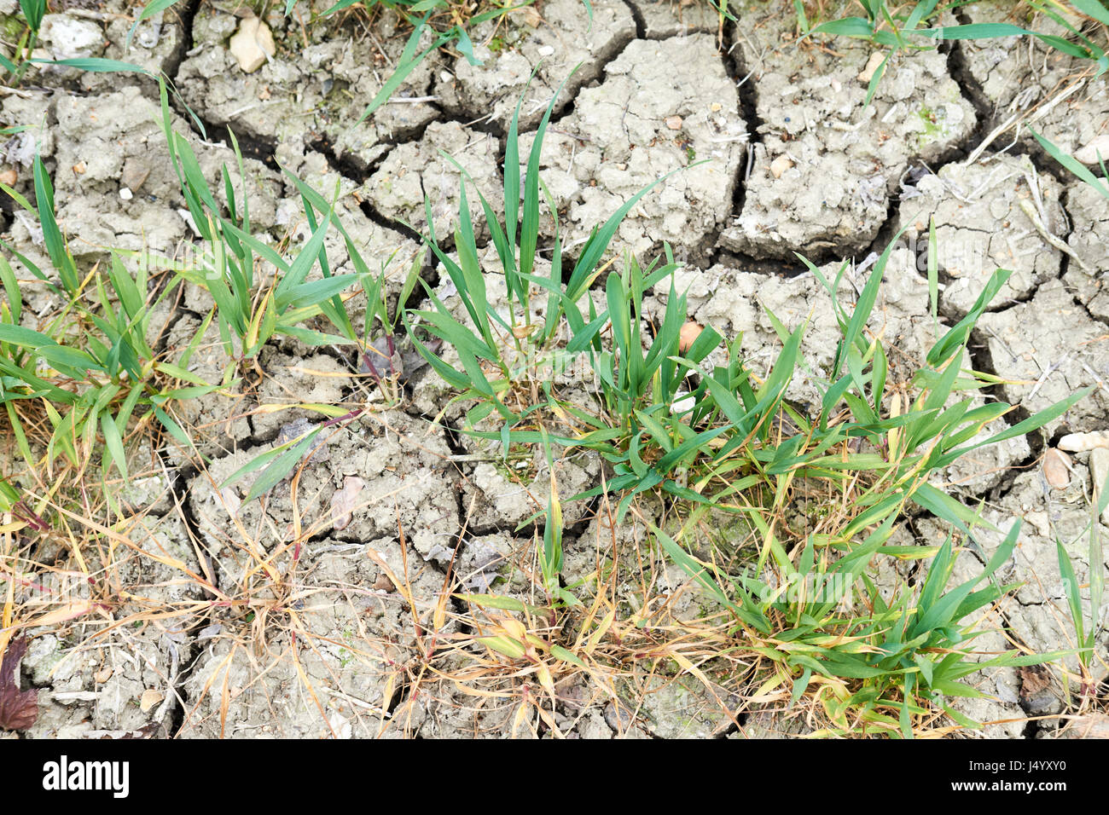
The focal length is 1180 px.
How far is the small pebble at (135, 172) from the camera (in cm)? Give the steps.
Opposite edges: (136, 156), (136, 193)
Physical size ≈ 2.4 cm
Size in pixels = 193 - 156 = 37 px
Depth = focal length × physical size / size in pixels = 1180 × 2.4 / 37 = 76.5 cm
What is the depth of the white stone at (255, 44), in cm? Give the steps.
Opposite edges: (240, 20), (265, 61)
Physical size ≈ 3.2 cm
Size in pixels = √((265 - 240)² + (61 - 20)²) = 48 px
Depth = focal length × physical size / size in pixels = 1180 × 3.2 / 48 = 78.7 cm
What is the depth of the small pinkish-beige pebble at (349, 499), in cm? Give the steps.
Opposite edges: (355, 476), (334, 529)
Physical size ≈ 3.6 cm
Size in pixels = √((355 - 334)² + (529 - 476)²) = 57 px
Depth = focal length × physical size / size in pixels = 1180 × 3.6 / 57 = 74.5 cm
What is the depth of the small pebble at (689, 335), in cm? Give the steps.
Opposite edges: (701, 324), (680, 353)
Physical size ≈ 2.3 cm
Size in pixels = √((701 - 680)² + (353 - 324)²) = 36 px
Depth = focal length × physical size / size in pixels = 1180 × 2.3 / 36 = 75.4 cm
